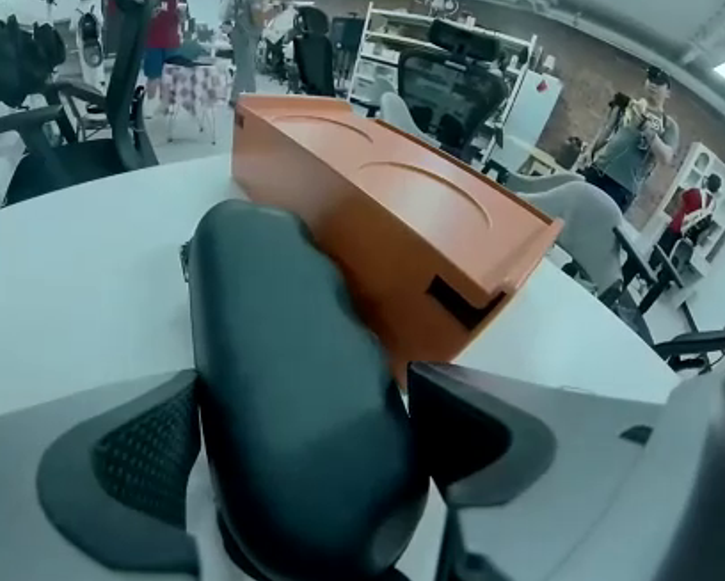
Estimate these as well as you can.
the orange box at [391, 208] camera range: 12 cm
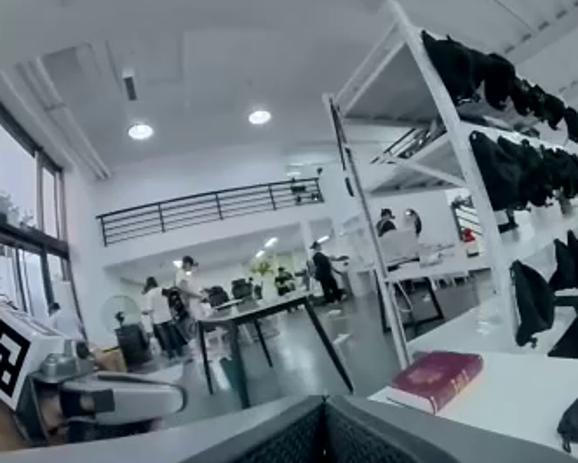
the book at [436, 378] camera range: 49 cm
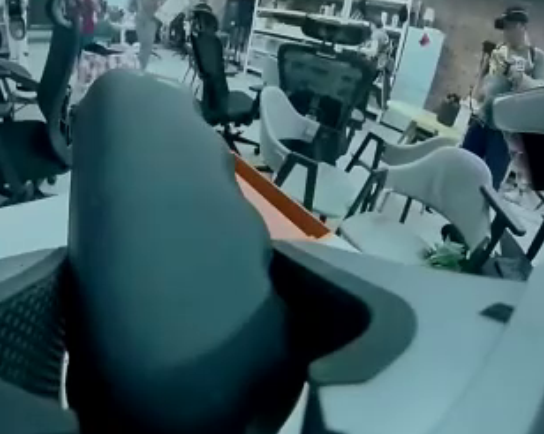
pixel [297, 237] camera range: 37 cm
